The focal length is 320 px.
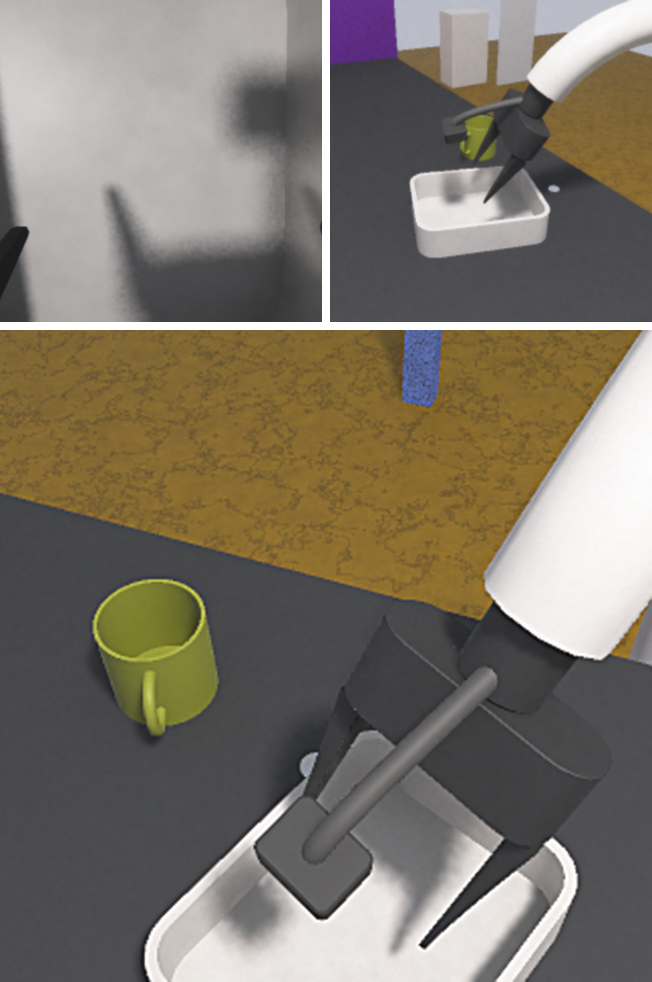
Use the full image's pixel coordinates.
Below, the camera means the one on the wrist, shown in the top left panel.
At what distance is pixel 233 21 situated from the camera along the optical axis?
0.584ft

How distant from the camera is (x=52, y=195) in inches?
7.45

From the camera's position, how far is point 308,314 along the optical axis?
178 millimetres

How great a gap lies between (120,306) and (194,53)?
0.161 meters

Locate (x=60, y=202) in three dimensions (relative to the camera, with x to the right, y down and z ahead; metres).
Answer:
(-0.057, 0.024, 0.190)

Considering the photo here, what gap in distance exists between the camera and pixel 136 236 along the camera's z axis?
0.197 meters

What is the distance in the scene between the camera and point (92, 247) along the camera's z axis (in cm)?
19.6

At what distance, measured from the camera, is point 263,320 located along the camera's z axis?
21.5cm

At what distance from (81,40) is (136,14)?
32mm

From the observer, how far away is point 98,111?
18.2 cm

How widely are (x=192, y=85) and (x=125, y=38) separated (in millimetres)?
44

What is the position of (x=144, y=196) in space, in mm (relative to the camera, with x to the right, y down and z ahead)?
(-9, 21, 193)

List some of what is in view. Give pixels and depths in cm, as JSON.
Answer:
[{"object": "bin", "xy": [138, 156], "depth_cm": 18.8}]

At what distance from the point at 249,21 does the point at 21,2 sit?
0.397ft

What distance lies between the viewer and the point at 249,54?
0.182m
